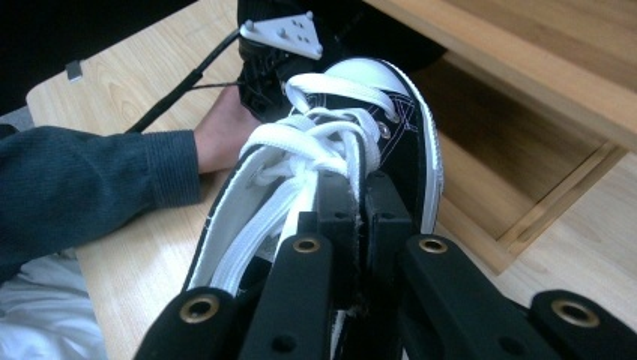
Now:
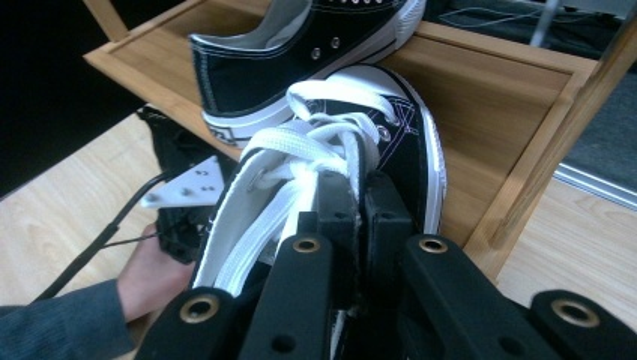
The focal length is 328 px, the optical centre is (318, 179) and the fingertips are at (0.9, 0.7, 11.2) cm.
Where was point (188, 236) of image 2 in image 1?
[272, 92]
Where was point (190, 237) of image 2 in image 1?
[273, 95]
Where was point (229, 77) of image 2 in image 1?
out of view
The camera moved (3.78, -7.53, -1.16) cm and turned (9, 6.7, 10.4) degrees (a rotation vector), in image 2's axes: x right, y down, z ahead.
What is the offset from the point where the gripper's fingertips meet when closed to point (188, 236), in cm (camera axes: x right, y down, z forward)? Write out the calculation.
Match in image 1: (272, 92)
Lens distortion: small
Without the rotation = (272, 92) rotated by (-9, -6.7, -10.4) degrees = (224, 157)
Shift in y = 157 - 236 = -79 px
Pixels from centre = 157 - 179 = -22 px
Depth = (focal length * move down - pixels from centre * move ahead) / shift = (328 * (-7.53) - (-22) * (-1.16)) / (-79) = (-2469.84 - 25.52) / (-79) = -2495.36 / (-79) = 31.6 cm
Right of the camera = (x - centre x) * depth / focal length = (188 - 318) * 31.6 / 328 = -12.5 cm
Down from the camera = (y - centre y) * depth / focal length = (236 - 179) * 31.6 / 328 = 5.5 cm
From the fingertips = (right, down, depth) - fingertips = (-12.5, 5.5, 31.6) - (0.9, 0.7, 11.2) = (-13.4, 4.8, 20.4) cm
Between the fingers? no
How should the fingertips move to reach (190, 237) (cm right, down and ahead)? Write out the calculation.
Match in image 1: (273, 95)
Lens distortion: small
Without the rotation = (273, 95) rotated by (-9, -6.7, -10.4) degrees = (225, 159)
Shift in y = 159 - 237 = -78 px
Pixels from centre = 159 - 179 = -20 px
Depth = (focal length * move down - pixels from centre * move ahead) / shift = (328 * (-7.53) - (-20) * (-1.16)) / (-78) = (-2469.84 - 23.2) / (-78) = -2493.04 / (-78) = 32.0 cm
Right of the camera = (x - centre x) * depth / focal length = (190 - 318) * 32.0 / 328 = -12.5 cm
Down from the camera = (y - centre y) * depth / focal length = (237 - 179) * 32.0 / 328 = 5.7 cm
From the fingertips = (right, down, depth) - fingertips = (-12.5, 5.7, 32.0) - (0.9, 0.7, 11.2) = (-13.4, 5.0, 20.8) cm
Between the fingers? no
